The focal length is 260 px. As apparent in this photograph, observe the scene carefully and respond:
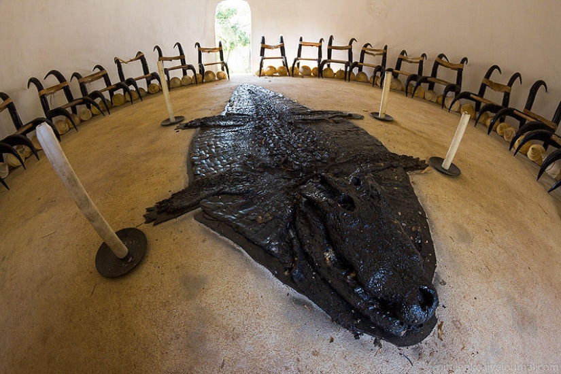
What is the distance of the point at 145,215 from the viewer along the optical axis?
1.97 metres

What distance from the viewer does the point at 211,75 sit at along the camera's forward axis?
6363 millimetres

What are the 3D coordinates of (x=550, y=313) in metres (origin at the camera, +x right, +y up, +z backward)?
(1.64, -0.76, -1.59)

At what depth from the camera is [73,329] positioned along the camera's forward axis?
142 cm

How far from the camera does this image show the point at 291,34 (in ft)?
27.9

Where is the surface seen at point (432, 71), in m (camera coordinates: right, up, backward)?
(2.93, 2.23, -5.04)

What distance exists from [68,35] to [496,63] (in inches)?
282

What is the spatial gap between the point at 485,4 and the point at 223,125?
4925 millimetres

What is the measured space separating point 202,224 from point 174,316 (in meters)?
0.63

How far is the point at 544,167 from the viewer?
2.62m

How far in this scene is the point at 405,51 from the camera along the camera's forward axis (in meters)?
5.81

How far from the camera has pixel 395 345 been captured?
1323 millimetres

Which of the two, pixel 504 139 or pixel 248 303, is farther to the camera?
pixel 504 139

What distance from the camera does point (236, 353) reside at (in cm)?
132

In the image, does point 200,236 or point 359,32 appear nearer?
point 200,236

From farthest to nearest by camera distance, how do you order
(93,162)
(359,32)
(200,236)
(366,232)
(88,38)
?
(359,32) → (88,38) → (93,162) → (200,236) → (366,232)

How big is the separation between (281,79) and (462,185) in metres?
5.06

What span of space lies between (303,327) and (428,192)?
5.06ft

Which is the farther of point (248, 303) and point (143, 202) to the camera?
point (143, 202)

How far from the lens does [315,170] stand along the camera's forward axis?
2154mm

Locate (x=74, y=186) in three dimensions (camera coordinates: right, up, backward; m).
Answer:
(-0.99, 0.00, -1.26)

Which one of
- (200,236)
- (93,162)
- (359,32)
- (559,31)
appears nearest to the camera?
(200,236)

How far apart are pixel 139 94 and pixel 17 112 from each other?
1.85 m
